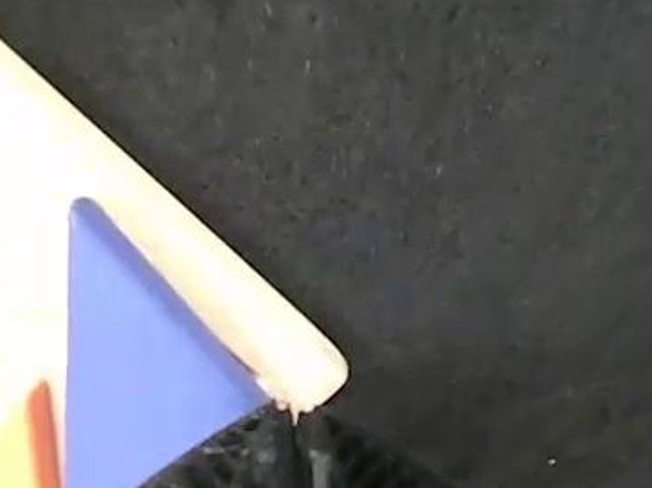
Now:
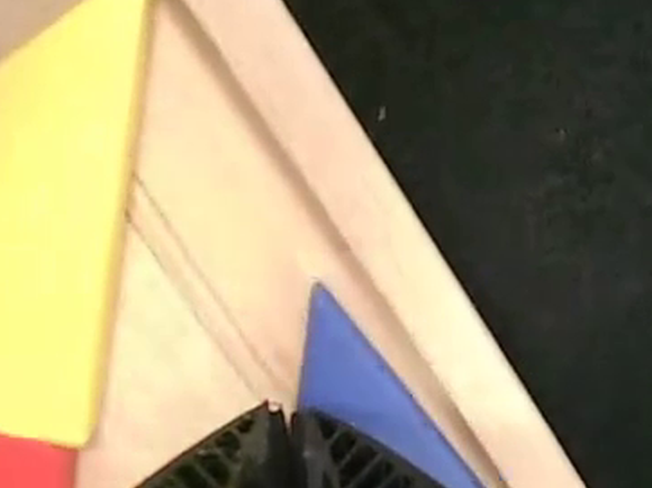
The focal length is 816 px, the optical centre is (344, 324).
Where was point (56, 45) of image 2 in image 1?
out of view
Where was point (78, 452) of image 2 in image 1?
out of view
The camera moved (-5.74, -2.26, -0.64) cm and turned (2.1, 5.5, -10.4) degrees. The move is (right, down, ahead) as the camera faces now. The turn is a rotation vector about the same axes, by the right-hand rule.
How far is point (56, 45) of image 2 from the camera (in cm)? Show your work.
Match in image 1: out of view, so can't triangulate
Depth by eye: about 10.6 cm
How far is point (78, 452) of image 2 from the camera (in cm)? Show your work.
Match in image 1: out of view, so can't triangulate
Depth by eye: about 13.2 cm
